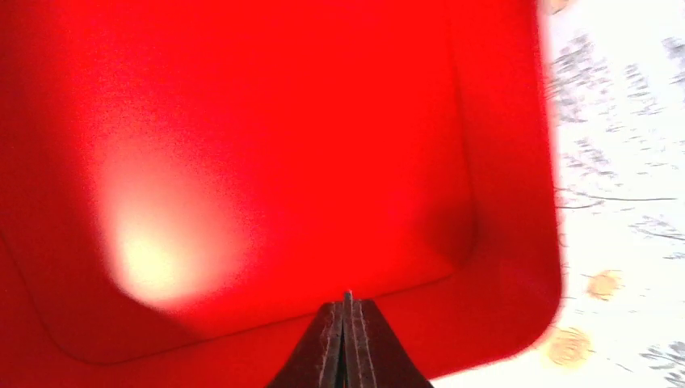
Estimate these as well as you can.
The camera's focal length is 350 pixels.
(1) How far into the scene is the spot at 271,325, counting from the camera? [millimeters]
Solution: Estimated at 148 millimeters.
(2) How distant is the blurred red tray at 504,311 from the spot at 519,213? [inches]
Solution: Roughly 1.4 inches.
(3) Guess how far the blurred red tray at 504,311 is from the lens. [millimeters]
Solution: The blurred red tray at 504,311 sits about 124 millimeters away.
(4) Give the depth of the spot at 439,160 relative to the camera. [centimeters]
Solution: 14.4 centimeters or so.
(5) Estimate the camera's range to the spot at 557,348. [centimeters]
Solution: Maybe 17.0 centimeters.
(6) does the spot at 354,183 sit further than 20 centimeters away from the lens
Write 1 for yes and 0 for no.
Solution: 0
